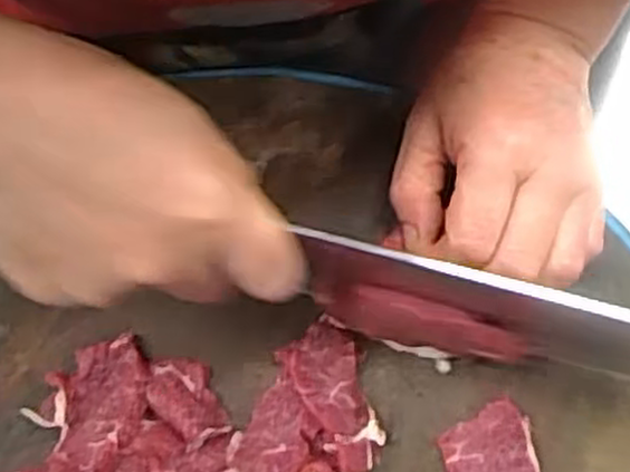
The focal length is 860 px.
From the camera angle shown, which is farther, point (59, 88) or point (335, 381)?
point (335, 381)

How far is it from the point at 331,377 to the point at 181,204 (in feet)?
0.379

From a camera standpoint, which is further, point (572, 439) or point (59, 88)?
point (572, 439)

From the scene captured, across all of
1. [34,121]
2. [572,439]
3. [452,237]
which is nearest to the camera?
[34,121]

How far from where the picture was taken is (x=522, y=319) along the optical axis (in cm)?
31.3

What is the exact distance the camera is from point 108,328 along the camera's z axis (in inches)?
14.20

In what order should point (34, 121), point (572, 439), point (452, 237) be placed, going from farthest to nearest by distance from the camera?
point (572, 439) > point (452, 237) > point (34, 121)

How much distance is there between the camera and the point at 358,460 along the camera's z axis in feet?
1.096

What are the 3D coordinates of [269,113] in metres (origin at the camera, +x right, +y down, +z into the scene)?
(-0.019, -0.052, 0.366)

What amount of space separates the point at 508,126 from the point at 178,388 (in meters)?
0.165

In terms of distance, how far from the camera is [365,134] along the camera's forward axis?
1.194ft

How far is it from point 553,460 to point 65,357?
199 mm

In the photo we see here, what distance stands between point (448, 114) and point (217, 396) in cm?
14.5

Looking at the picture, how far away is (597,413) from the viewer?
1.102 ft

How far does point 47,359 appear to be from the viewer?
358mm

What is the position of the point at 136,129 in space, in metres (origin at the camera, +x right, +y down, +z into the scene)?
(-0.051, -0.031, 0.254)

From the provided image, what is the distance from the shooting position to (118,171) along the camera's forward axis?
0.251 metres

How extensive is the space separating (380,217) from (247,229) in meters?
0.099

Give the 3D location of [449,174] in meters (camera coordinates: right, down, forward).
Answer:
(0.053, -0.024, 0.332)

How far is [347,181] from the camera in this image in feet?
1.179

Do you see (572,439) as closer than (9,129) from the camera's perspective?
No

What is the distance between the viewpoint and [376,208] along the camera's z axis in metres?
0.358

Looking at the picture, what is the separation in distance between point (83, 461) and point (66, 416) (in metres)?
0.027
